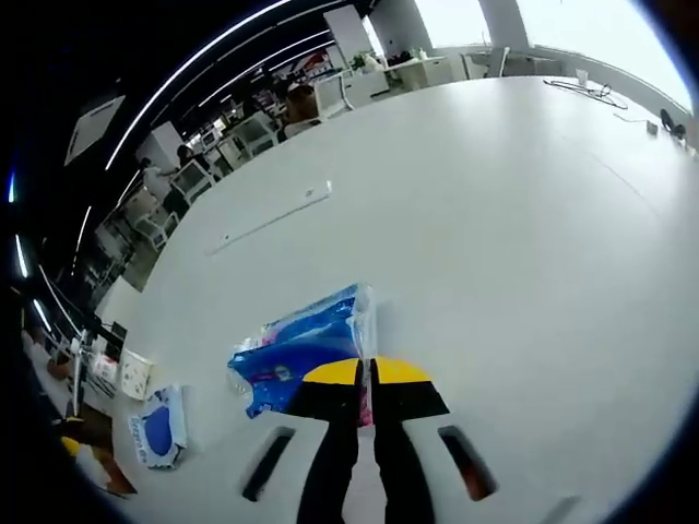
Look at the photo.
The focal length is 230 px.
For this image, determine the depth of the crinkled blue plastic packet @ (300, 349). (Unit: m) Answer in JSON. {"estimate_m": 0.150}
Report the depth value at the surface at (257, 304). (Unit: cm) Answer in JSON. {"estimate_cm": 27.5}
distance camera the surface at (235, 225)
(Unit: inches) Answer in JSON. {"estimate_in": 18.4}
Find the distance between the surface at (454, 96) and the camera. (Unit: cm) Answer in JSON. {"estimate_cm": 56.3}
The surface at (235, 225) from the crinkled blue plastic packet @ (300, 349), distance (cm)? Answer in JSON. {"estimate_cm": 42.0}
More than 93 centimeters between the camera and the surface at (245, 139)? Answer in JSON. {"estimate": true}
